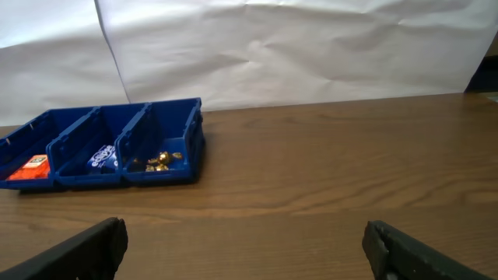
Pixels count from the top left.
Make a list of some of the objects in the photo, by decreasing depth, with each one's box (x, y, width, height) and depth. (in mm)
- blue plastic bin: [117, 98, 88, 86], 497 mm
- blue plastic bin: [0, 107, 93, 82], 428 mm
- blue snack packet: [86, 145, 31, 29], 404 mm
- orange snack packet: [7, 155, 43, 25], 402 mm
- blue plastic bin: [47, 103, 99, 84], 389 mm

